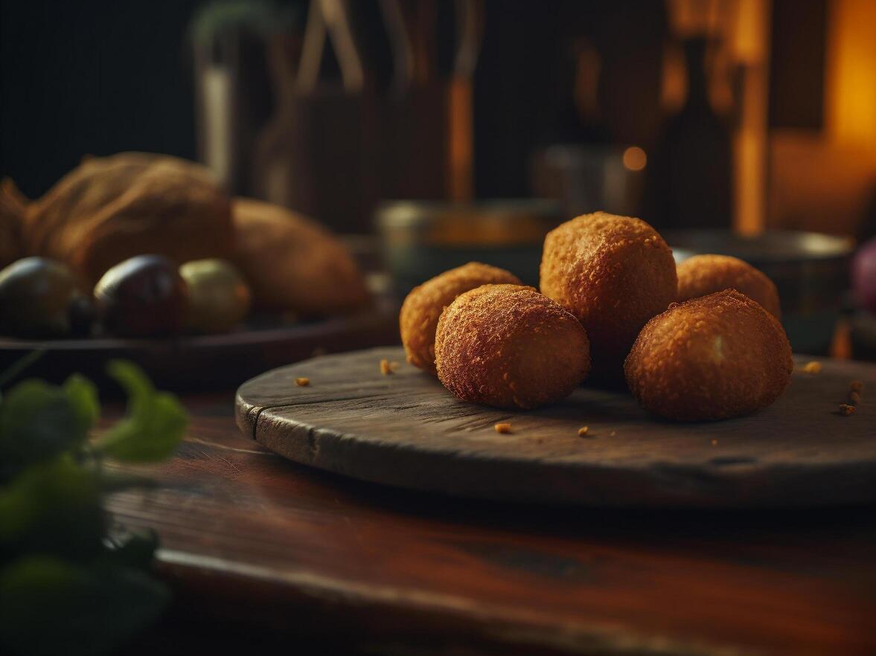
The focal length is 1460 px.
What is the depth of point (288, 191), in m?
1.154
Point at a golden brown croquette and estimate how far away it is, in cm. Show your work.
Location: (608, 280)
Edges: (595, 213), (619, 377)
Span in the image = √((619 − 595)² + (377 − 213)²) = 166 px
Actual span ≈ 6.2 cm
Depth = focal length × actual span ÷ span in the image = 1460 × 6.2 ÷ 166 = 54.5 cm
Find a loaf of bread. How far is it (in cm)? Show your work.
Location: (129, 213)
Edges: (24, 222), (231, 205)
Span in the image = √((231 − 24)² + (222 − 205)²) = 208 px
Actual span ≈ 10.6 cm
Depth = focal length × actual span ÷ span in the image = 1460 × 10.6 ÷ 208 = 74.4 cm
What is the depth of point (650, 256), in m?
0.543
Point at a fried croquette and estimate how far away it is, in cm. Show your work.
Location: (711, 360)
Edges: (625, 372), (787, 344)
Span in the image = √((787 − 625)² + (372 − 344)²) = 164 px
Actual span ≈ 5.7 cm
Depth = focal length × actual span ÷ span in the image = 1460 × 5.7 ÷ 164 = 50.7 cm
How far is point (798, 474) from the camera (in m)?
0.459
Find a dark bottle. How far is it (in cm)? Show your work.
Location: (693, 158)
Edges: (686, 226), (704, 37)
Span in the image = √((704 − 686)² + (226 − 37)²) = 190 px
Actual span ≈ 18.1 cm
Depth = focal length × actual span ÷ span in the image = 1460 × 18.1 ÷ 190 = 139.1 cm
